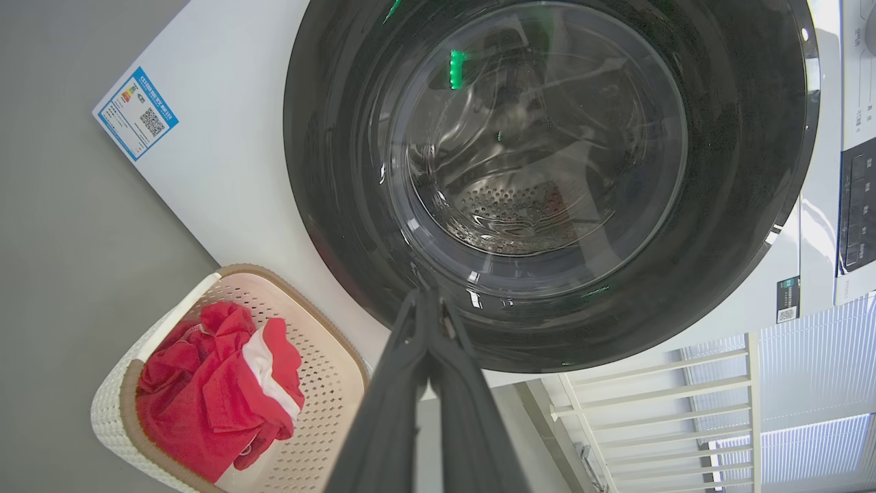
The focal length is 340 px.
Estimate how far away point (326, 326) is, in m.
0.463
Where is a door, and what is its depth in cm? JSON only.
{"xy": [328, 137], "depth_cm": 30.3}
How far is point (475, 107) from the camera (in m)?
0.329
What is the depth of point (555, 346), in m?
0.377
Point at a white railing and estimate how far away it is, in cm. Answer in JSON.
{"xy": [649, 397], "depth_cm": 119.0}
